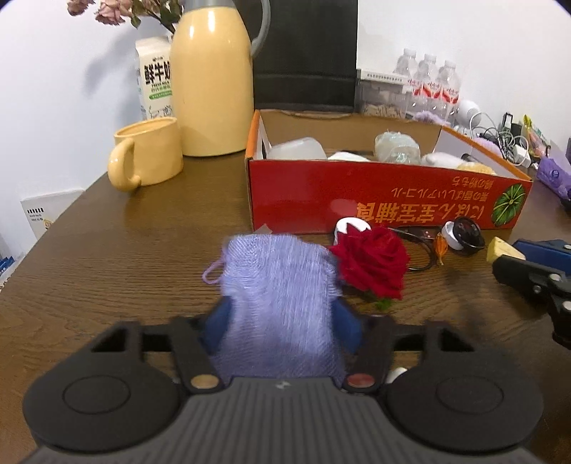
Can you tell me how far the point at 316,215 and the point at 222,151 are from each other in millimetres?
250

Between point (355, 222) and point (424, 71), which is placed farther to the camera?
point (424, 71)

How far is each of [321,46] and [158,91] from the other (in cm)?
33.0

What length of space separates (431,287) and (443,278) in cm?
1.8

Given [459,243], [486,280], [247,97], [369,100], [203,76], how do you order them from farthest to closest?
[369,100] → [247,97] → [203,76] → [459,243] → [486,280]

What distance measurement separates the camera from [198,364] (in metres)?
0.066

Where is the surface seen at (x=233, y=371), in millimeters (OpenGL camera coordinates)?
(-27, -70, -127)

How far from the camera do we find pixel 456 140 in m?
0.356

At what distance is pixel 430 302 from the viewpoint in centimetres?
17.2

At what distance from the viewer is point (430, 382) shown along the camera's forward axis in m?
0.053

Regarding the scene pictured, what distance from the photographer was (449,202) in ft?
0.722

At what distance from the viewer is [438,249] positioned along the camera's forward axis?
20.8 cm

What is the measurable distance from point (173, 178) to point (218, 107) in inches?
5.10

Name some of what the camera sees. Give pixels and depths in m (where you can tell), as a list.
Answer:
- red cardboard box [374,203]: 0.217 m
- red rose [371,265]: 0.168 m
- yellow mug [146,157]: 0.306 m
- white jar [348,226]
- lilac cloth pouch [278,303]: 0.155 m

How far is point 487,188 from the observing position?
0.211 metres

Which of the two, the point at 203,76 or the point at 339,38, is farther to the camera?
the point at 339,38

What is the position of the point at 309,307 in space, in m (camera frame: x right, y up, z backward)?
(0.015, -0.040, -0.152)

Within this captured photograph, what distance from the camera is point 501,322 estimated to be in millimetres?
149
